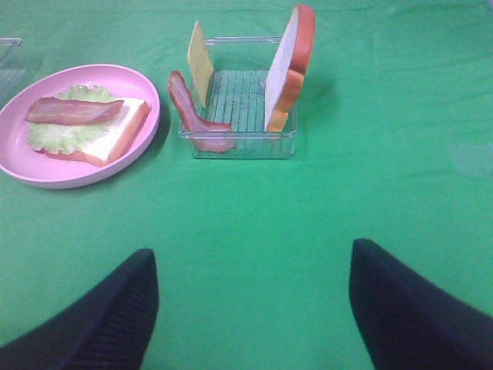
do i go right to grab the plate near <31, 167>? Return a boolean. False
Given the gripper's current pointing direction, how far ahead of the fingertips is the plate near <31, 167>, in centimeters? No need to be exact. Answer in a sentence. The approach-axis offset between the TCP and the plate near <31, 167> is 34cm.
